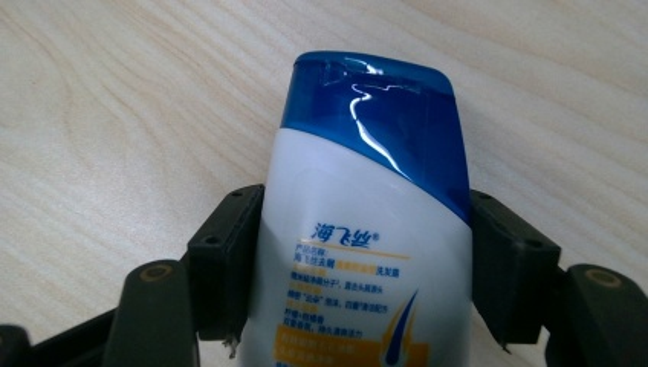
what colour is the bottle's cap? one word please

blue

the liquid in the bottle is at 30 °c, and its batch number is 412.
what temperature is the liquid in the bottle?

the liquid in the bottle is at 30 °c.

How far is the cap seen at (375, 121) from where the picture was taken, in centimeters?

6.5 cm.

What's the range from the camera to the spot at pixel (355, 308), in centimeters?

6.2 cm.

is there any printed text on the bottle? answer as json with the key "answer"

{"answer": "yes"}

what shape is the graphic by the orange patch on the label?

a thin, curved, pointed streak

